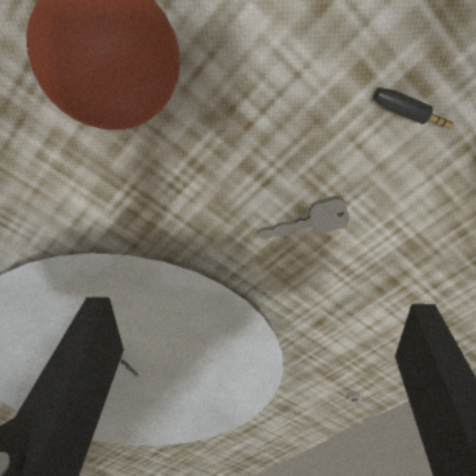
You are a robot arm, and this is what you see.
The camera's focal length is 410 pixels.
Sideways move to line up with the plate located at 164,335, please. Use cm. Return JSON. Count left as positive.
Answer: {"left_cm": 6.5}
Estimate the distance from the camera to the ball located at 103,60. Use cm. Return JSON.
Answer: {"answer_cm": 12.7}
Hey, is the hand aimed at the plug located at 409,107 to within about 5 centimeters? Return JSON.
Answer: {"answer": false}
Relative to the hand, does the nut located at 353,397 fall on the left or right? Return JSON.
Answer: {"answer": "right"}
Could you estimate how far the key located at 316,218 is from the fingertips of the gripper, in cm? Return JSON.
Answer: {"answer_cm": 11.9}
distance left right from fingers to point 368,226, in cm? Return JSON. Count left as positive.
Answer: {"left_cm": -6.1}
